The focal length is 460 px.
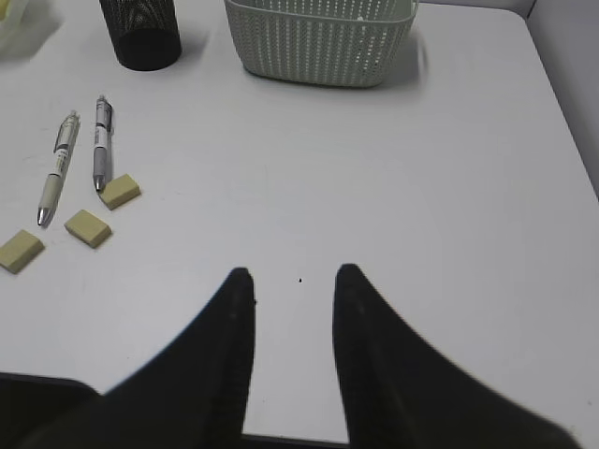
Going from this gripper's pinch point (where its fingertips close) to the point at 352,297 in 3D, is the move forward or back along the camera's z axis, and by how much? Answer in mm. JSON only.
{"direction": "back", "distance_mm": 22}

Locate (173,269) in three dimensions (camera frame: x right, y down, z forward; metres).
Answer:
(-0.102, 0.050, 0.368)

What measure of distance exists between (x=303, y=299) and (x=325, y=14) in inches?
15.60

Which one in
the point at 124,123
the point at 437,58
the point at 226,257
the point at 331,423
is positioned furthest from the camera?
the point at 437,58

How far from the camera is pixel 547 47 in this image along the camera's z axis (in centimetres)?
59.7

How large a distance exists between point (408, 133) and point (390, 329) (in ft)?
1.360

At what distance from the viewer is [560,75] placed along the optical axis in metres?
0.559

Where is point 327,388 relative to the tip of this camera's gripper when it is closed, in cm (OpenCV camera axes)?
(1.9, 9.9, 19.6)

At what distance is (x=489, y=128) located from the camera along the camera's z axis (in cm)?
48.7

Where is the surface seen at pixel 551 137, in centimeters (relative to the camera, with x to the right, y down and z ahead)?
(26.0, -7.2, 48.1)

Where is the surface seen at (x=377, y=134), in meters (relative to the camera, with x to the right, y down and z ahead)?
(0.079, -0.076, 0.475)

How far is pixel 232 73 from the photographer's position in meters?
0.526

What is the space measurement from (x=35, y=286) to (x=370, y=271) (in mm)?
261

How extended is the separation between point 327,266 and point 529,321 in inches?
6.27

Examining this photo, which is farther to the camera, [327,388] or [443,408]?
[327,388]

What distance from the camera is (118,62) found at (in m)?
0.528

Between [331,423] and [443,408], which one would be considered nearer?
[443,408]

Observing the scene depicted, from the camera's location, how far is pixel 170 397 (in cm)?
6.6

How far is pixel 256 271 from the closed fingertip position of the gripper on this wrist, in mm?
253

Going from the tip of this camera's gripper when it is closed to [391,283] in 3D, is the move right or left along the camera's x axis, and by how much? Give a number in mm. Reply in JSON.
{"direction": "right", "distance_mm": 73}

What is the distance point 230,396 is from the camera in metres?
0.080

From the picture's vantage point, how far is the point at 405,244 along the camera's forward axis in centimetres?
39.1

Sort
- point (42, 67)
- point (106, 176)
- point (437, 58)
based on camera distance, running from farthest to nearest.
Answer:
point (437, 58) → point (42, 67) → point (106, 176)

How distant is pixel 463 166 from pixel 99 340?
353mm

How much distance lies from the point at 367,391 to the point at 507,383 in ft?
0.953

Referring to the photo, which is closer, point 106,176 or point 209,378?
point 209,378

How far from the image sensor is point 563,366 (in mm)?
334
